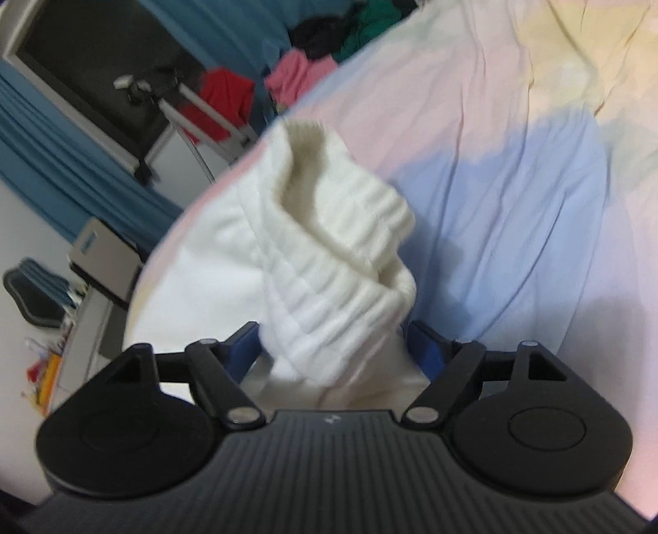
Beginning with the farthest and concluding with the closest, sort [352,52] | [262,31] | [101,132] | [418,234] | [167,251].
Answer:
[101,132] > [262,31] > [352,52] > [167,251] > [418,234]

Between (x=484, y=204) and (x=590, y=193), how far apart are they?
74mm

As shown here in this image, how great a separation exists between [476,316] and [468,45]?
14.39 inches

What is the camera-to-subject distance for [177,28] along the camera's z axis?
1043mm

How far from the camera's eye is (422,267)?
19.0 cm

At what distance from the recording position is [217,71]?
105.5cm

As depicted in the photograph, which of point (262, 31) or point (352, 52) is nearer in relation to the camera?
point (352, 52)

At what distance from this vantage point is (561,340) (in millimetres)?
114

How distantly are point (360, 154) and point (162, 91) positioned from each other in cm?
105.6

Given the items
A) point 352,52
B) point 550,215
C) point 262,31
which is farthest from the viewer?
point 262,31

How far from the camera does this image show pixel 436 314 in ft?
0.551

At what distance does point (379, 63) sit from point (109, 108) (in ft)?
6.095

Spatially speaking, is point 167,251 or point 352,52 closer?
point 167,251

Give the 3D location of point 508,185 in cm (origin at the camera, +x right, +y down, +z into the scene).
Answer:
(11.8, -4.8, 18.0)

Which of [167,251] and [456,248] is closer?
[456,248]

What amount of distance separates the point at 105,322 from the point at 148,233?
2.275 ft

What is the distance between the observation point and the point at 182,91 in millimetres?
1041

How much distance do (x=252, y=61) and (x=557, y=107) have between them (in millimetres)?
1530

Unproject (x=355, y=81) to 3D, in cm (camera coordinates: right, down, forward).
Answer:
(3.6, -29.2, 44.9)

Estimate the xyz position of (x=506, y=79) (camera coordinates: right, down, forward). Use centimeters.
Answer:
(17.6, -18.0, 23.6)

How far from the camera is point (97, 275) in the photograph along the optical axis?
108.8 cm

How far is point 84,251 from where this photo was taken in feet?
3.497

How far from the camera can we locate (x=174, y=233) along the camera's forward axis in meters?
0.623
